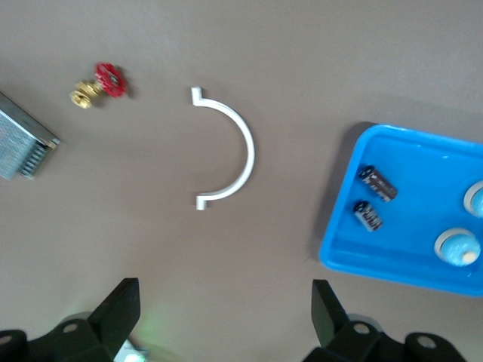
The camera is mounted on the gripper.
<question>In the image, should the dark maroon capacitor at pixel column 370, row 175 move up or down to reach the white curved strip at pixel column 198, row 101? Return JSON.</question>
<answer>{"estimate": "up"}</answer>
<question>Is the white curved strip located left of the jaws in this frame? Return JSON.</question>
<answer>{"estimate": true}</answer>
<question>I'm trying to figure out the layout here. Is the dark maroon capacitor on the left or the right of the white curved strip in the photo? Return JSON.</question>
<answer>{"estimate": "right"}</answer>
